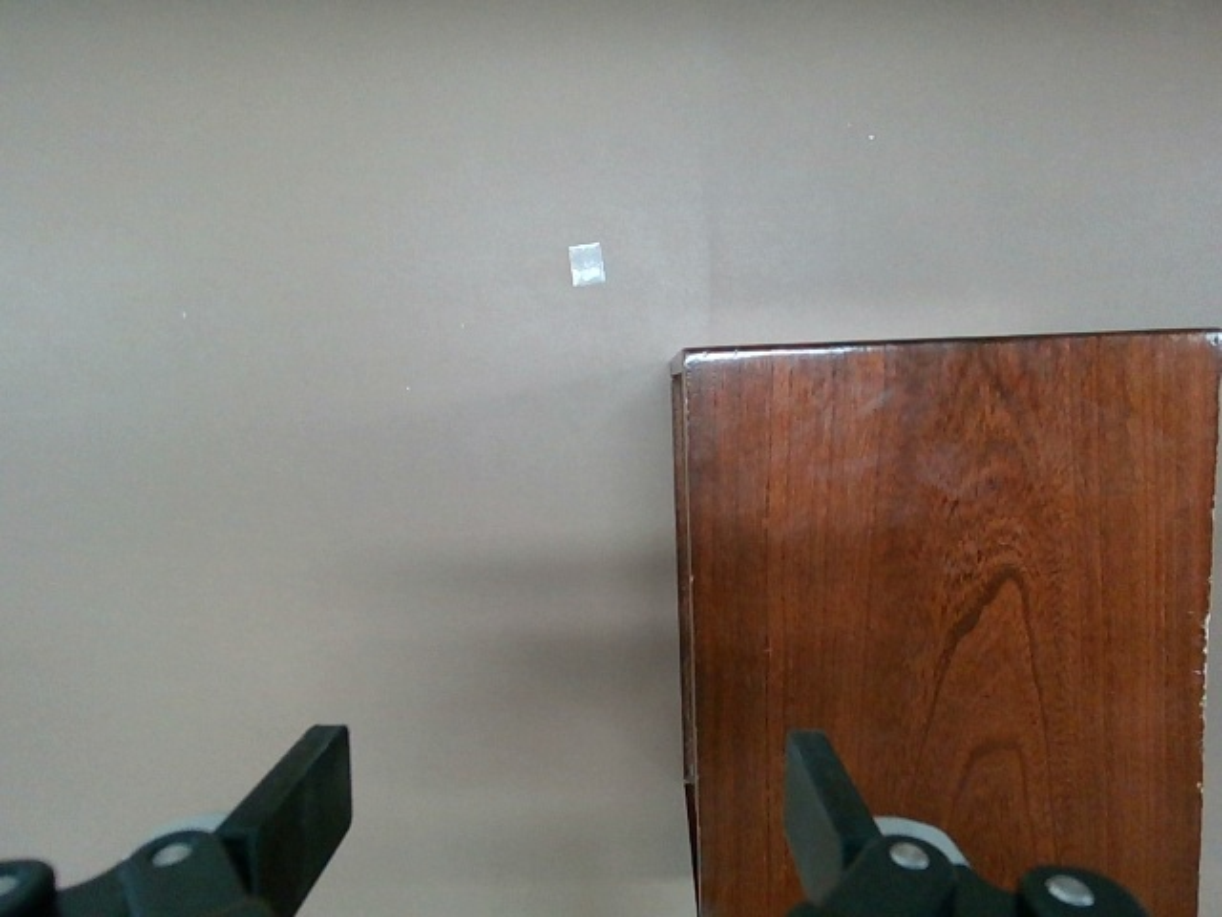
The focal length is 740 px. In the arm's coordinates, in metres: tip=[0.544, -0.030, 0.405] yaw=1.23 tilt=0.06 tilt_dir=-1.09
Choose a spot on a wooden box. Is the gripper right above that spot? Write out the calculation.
Wooden box: pixel (948, 623)
Spot straight below the gripper: (625, 478)
Offset right in the image ≈ 0.166 m
Offset up in the image ≈ -0.046 m
Image right, in the arm's axes = (cos(yaw), sin(yaw)) = (cos(1.23), sin(1.23)) = (0.334, 0.942)
Image up, in the arm's axes = (-sin(yaw), cos(yaw)) = (-0.942, 0.334)
Move = offset right × image right + offset up × image up = 0.166 × (0.334, 0.942) + (-0.046) × (-0.942, 0.334) = (0.099, 0.141) m
New position = tip + move = (0.544, -0.030) + (0.099, 0.141) = (0.643, 0.111) m
Length of the move = √(0.099² + 0.141²) = 0.172 m
Lined up (within 0.02 m)? 0.172 ≥ 0.02, so no
